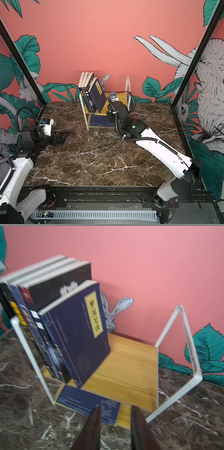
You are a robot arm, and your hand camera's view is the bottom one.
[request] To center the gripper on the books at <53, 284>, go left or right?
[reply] Easy: left.
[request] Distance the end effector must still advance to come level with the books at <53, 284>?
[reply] 14.2 centimeters in the pointing direction.
